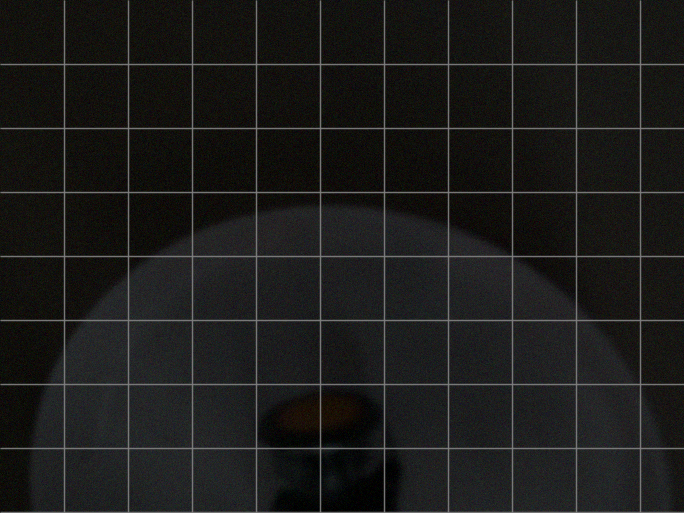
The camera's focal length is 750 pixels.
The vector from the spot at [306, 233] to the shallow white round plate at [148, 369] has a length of 6.3 cm.
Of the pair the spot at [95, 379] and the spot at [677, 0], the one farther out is the spot at [95, 379].
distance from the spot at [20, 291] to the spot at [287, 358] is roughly 8.4 cm
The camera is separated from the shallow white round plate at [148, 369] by 22.0 cm.
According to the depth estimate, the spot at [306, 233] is 20.4 cm from the camera.
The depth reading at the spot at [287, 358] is 21.5 cm.
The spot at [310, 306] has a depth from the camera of 21.1 cm.
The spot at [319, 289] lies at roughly 20.9 cm from the camera.
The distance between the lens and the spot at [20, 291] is 23.1 cm.
